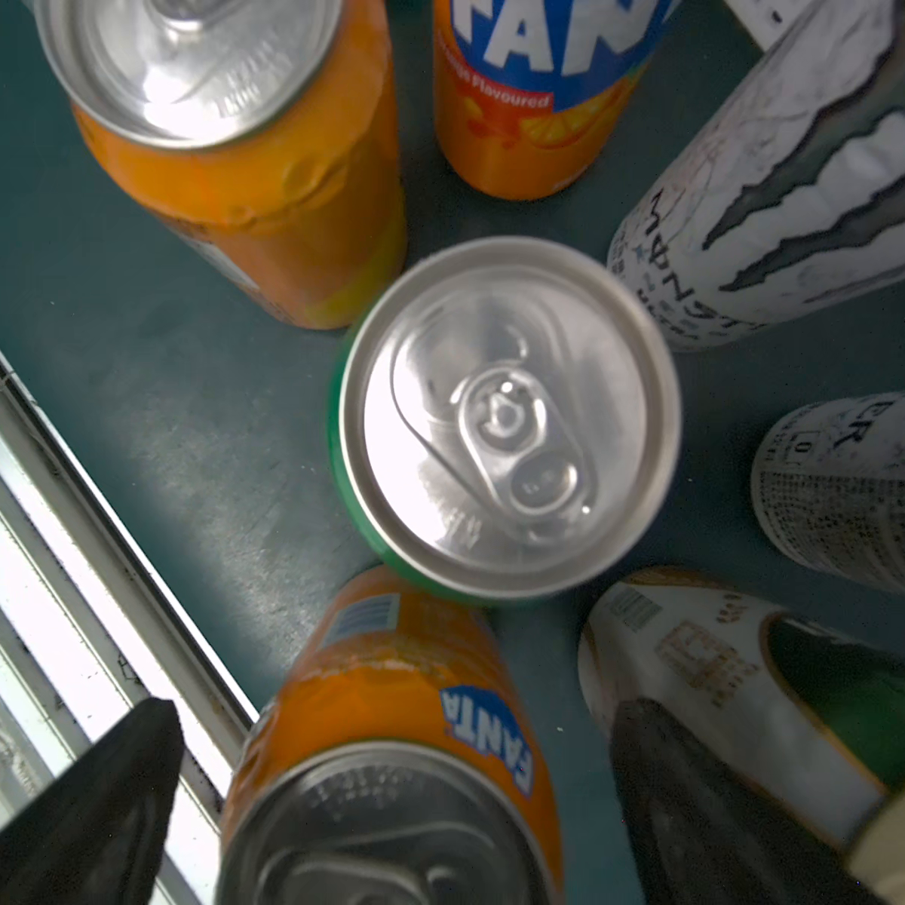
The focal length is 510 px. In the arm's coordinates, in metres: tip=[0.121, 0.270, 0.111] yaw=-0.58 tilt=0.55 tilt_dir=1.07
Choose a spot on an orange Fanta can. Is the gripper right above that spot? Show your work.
Orange Fanta can: pixel (540, 64)
Going straight down, the gripper lands at: (388, 732)
Error right in the image ≈ 0.036 m
Error up in the image ≈ 0.140 m
Image right, in the arm's axes = (cos(yaw), sin(yaw)) = (cos(-0.58), sin(-0.58)) = (0.836, -0.548)
Image up, in the arm's axes = (-sin(yaw), cos(yaw)) = (0.548, 0.836)
Move = error right * image right + error up * image up = 0.036 * (0.836, -0.548) + 0.140 * (0.548, 0.836) = (0.107, 0.097) m
Target = tip + move = (0.121, 0.270) + (0.107, 0.097) = (0.228, 0.367) m
Distance to move = sqrt(0.107^2 + 0.097^2) = 0.144 m
Lined up (within 0.02 m)? 0.144 >= 0.02, so no
